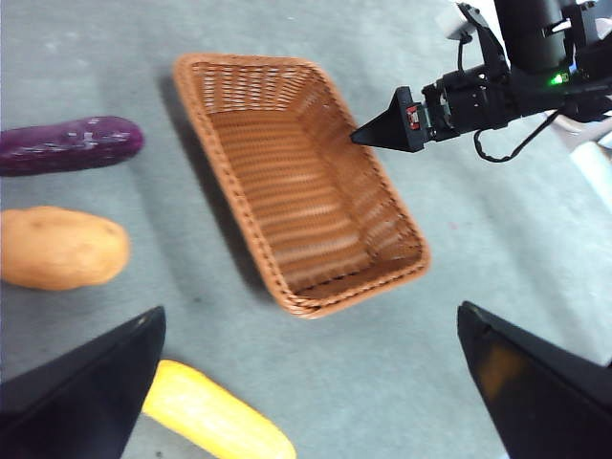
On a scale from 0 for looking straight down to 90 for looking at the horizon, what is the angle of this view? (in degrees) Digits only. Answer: 41
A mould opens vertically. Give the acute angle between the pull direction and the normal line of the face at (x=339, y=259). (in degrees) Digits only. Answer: 0
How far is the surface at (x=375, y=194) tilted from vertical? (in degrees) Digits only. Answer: 22
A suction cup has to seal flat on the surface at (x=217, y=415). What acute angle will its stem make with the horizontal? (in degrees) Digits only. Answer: 83
